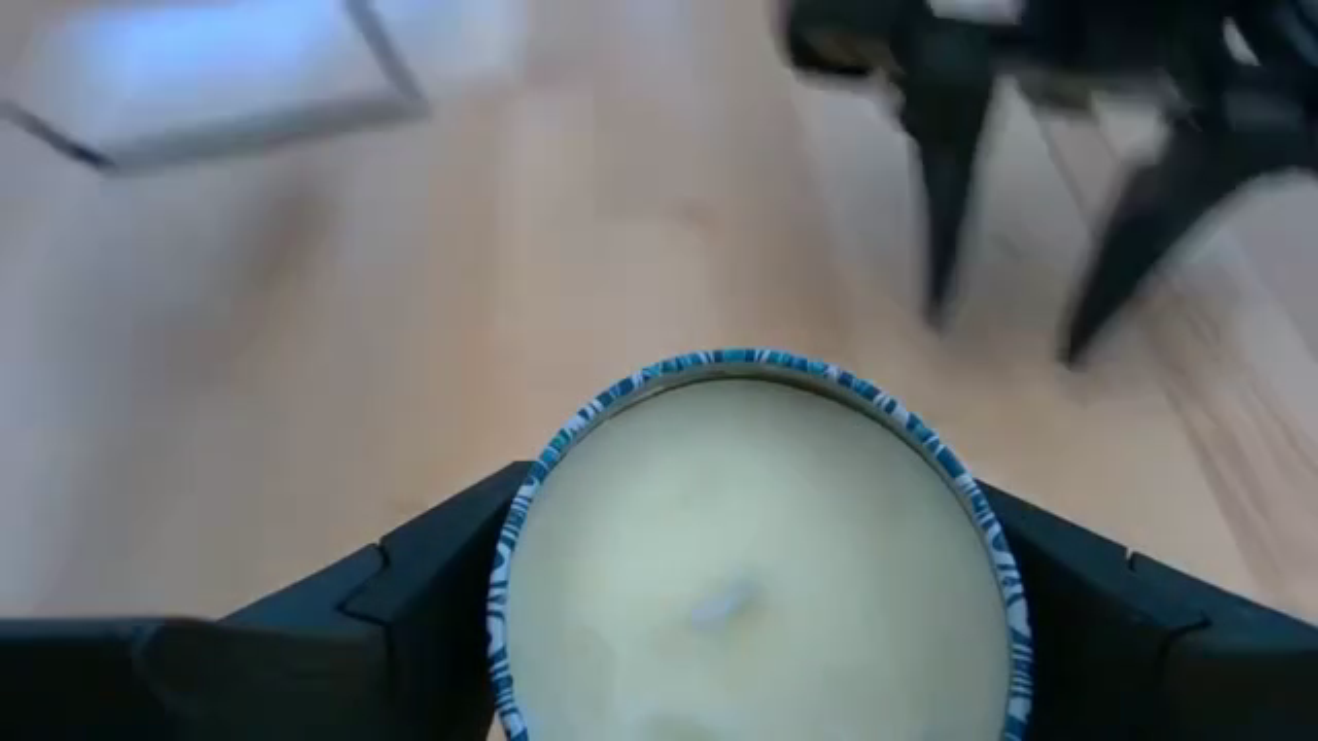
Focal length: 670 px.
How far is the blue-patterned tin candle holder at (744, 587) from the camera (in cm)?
7.7
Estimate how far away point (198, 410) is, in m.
0.272
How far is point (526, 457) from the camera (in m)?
0.236
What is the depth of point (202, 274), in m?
0.309
